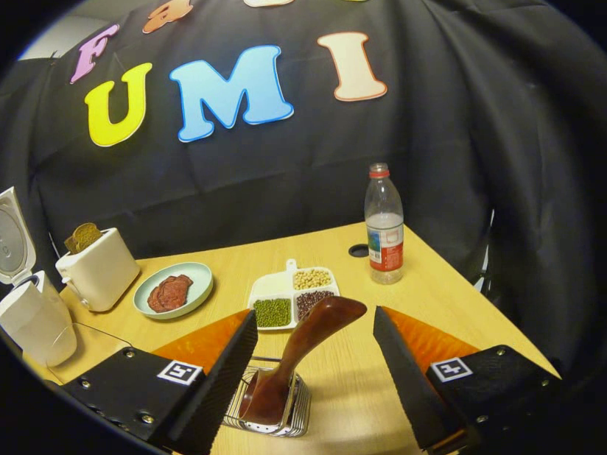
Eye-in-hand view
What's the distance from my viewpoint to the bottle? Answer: 32.3 cm
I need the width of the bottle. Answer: 5.6 cm
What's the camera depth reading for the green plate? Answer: 47.1 cm
